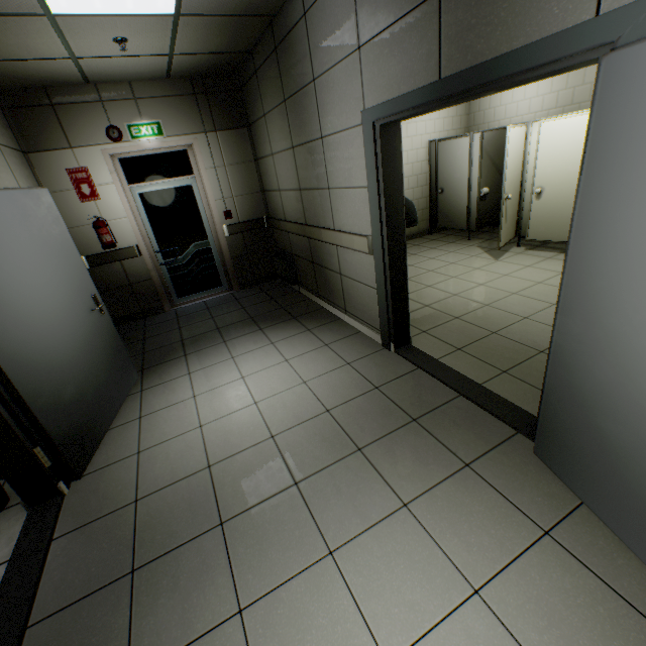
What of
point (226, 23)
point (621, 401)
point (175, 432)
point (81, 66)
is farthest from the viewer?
point (81, 66)

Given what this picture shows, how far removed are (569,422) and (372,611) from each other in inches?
53.3

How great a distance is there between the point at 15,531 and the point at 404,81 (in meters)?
3.97

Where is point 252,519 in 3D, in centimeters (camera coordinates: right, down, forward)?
(-43, 120, 197)

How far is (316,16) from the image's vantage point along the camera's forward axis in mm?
2762

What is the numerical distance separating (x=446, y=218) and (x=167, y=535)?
23.7 ft

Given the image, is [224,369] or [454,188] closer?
[224,369]

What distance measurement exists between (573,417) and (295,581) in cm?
166

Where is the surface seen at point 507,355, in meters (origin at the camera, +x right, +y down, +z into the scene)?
(1.73, 0.31, 3.03)

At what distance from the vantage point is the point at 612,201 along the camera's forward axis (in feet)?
4.12

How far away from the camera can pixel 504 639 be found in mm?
1334

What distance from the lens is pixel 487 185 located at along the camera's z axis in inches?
255

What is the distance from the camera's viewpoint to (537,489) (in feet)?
6.13

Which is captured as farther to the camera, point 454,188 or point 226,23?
point 454,188

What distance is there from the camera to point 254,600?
1595mm

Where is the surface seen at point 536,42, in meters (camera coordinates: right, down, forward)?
(0.93, -1.22, 1.41)

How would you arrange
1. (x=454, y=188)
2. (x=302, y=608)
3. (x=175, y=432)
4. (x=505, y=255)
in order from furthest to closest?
(x=454, y=188)
(x=505, y=255)
(x=175, y=432)
(x=302, y=608)

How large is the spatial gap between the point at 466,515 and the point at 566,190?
16.9 feet

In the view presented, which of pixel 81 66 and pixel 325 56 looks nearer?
pixel 325 56

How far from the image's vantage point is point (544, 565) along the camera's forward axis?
60.5 inches

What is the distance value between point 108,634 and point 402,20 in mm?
3753

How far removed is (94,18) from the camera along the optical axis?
2.80 metres

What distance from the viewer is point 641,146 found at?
112cm
